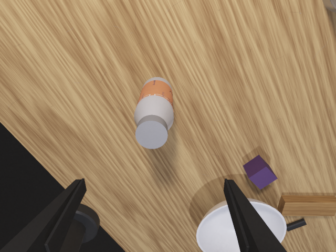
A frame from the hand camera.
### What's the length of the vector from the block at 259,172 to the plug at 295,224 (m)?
0.18 metres

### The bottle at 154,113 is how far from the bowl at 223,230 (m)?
0.33 metres

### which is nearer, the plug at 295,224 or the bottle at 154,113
The bottle

